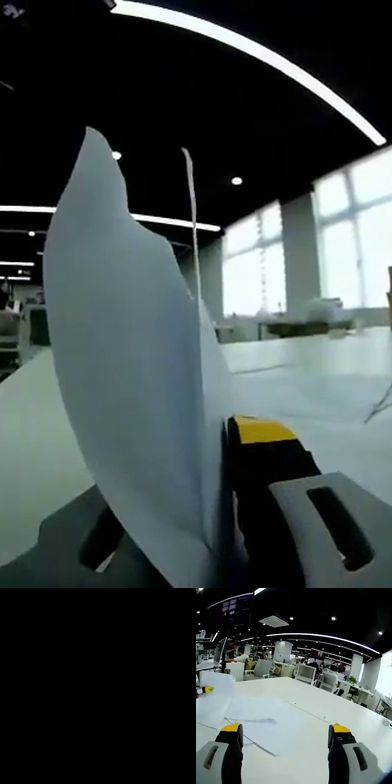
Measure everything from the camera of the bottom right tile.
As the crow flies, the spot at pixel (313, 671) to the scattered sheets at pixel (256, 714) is 6.1 feet.
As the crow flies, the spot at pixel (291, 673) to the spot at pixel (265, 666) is 6.8 feet.
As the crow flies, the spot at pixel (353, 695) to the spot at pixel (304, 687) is 12.2 feet.
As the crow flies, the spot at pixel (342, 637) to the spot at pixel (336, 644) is 3.6 feet.
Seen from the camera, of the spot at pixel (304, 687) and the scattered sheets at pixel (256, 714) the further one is the spot at pixel (304, 687).
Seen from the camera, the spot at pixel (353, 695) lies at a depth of 11.1 feet.
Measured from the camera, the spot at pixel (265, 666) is 6.9 feet away.
